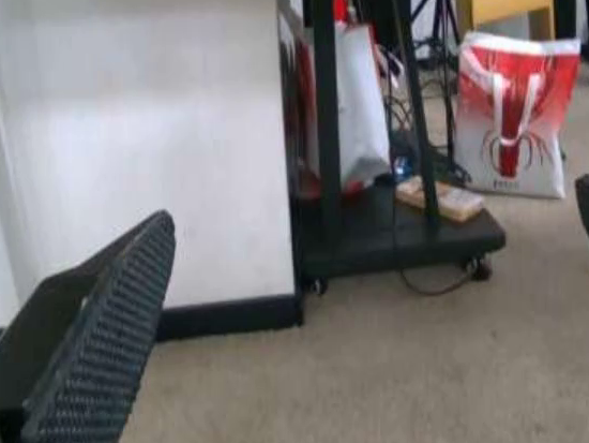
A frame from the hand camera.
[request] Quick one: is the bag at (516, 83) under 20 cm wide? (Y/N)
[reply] N
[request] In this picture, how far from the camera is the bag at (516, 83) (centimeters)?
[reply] 130.3 cm
